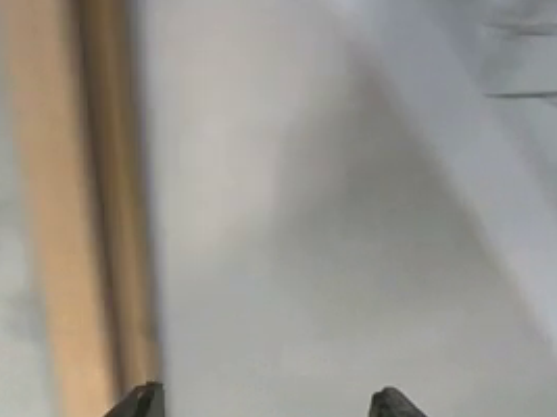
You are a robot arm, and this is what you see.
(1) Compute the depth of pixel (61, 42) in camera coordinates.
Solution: Approx. 164 mm.
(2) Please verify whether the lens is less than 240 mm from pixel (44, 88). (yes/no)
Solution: Yes.
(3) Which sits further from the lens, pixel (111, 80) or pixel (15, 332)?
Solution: Pixel (15, 332).
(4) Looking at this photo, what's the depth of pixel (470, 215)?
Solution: Approx. 178 mm.
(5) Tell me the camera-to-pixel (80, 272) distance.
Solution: Approx. 184 mm.
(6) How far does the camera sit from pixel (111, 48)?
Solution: Approx. 174 mm.
